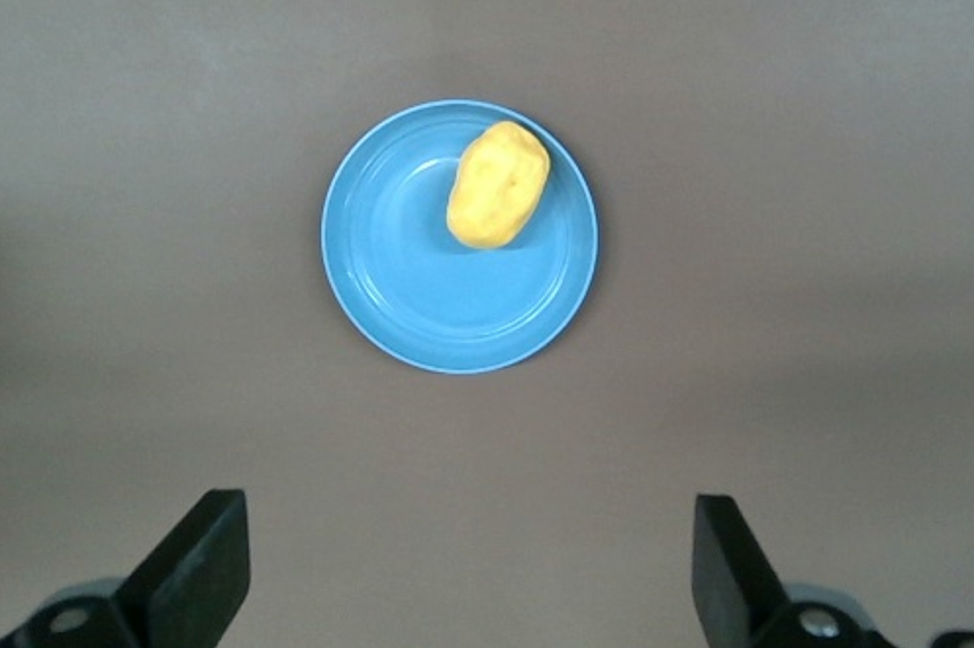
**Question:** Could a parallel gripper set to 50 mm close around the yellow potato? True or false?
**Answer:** false

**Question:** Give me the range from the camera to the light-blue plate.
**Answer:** 567 mm

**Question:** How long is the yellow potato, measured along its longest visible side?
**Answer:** 90 mm

